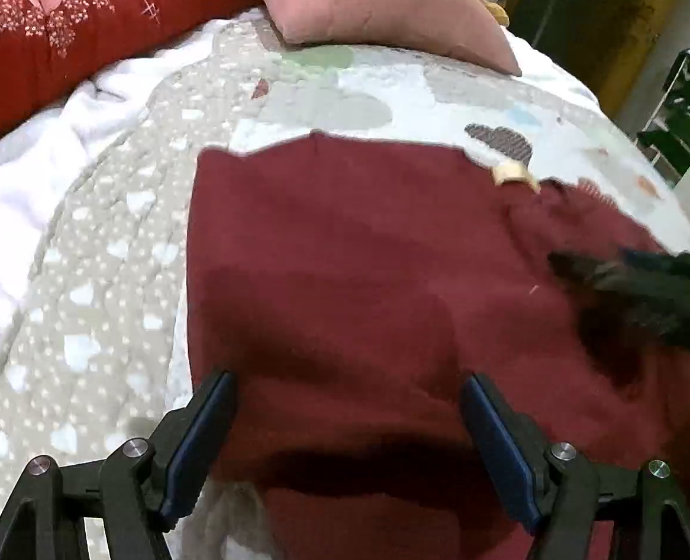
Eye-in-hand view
Which object has the greater depth, the point at (173,339) or the point at (287,15)?
The point at (287,15)

Please compute the straight-line distance between the point at (331,116) and the point at (518,141). In millimetres, please.
186 mm

how far is it the point at (287,15) to the point at (594,118)
In millimetres, please.
517 mm

